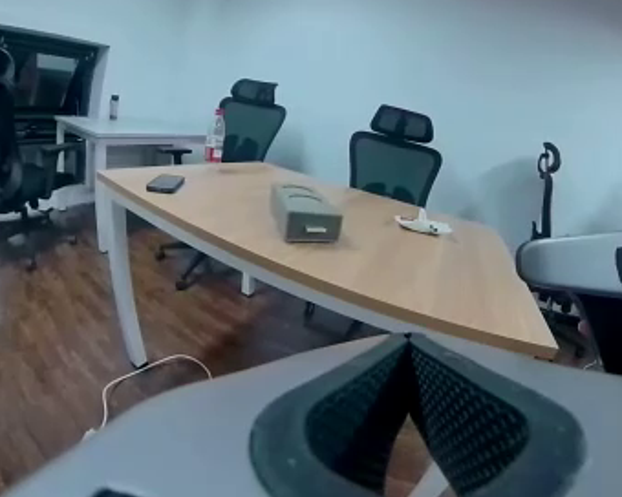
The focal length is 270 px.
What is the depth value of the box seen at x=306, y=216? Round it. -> 0.6 metres
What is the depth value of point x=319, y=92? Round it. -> 2.0 metres
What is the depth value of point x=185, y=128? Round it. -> 2.7 metres
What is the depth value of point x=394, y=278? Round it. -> 0.5 metres
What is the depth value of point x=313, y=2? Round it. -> 1.8 metres
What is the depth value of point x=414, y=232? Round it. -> 0.8 metres
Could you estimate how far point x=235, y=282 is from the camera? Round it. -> 1.8 metres
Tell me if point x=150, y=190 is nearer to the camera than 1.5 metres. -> yes
